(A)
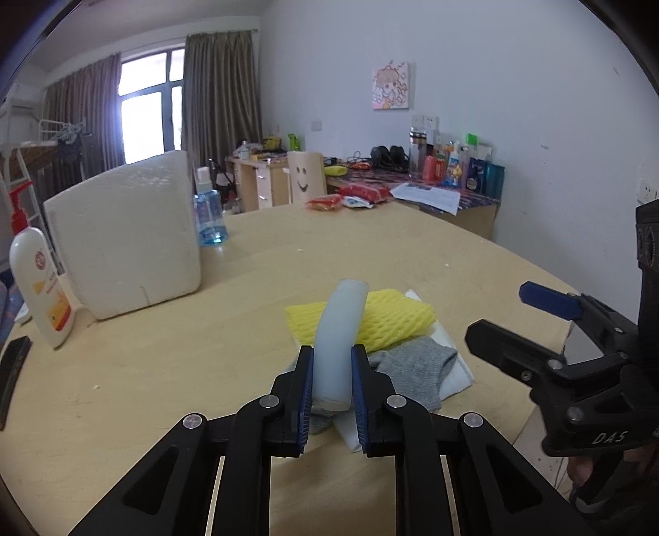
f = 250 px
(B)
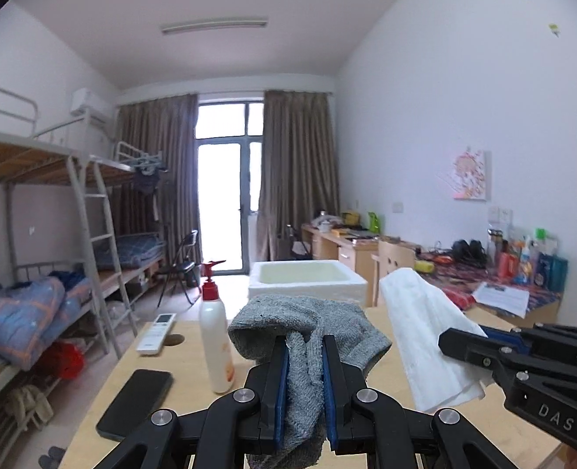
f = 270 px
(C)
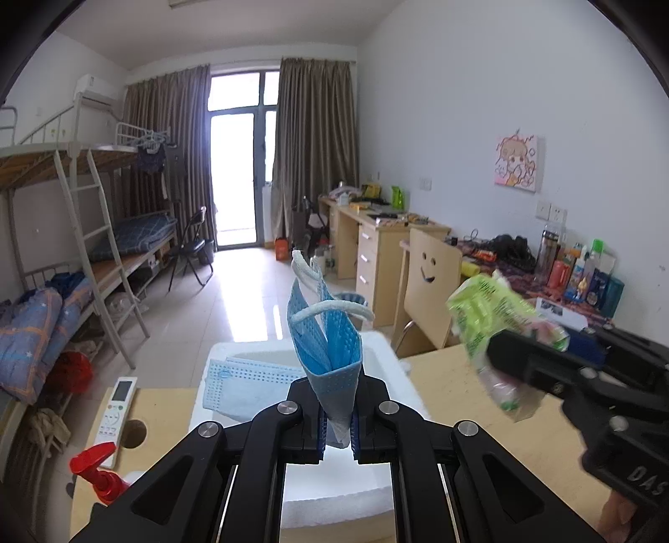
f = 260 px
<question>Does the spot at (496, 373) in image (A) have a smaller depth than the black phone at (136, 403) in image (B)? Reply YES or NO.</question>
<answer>YES</answer>
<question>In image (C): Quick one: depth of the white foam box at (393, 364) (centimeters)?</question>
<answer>21.8cm</answer>
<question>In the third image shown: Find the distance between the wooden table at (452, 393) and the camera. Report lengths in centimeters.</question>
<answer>37.4cm</answer>
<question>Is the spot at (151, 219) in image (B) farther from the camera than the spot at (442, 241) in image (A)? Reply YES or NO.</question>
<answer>YES</answer>
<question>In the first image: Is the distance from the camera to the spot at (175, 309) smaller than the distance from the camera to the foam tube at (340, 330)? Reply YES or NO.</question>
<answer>NO</answer>
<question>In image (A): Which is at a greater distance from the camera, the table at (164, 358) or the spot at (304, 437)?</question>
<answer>the table at (164, 358)</answer>
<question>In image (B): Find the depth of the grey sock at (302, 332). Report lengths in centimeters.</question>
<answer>11.2cm</answer>
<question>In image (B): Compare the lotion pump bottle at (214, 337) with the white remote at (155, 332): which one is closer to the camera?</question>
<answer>the lotion pump bottle</answer>
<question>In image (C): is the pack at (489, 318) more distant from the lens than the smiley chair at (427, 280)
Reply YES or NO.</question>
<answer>NO</answer>
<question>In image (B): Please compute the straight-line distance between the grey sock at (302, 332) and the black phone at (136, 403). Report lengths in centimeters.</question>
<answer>35.1cm</answer>
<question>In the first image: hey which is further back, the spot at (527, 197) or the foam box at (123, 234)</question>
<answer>the spot at (527, 197)</answer>
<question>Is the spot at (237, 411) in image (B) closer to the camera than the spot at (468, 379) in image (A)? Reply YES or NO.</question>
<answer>YES</answer>
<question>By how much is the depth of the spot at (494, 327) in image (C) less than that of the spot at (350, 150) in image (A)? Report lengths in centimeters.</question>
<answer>150.3cm</answer>
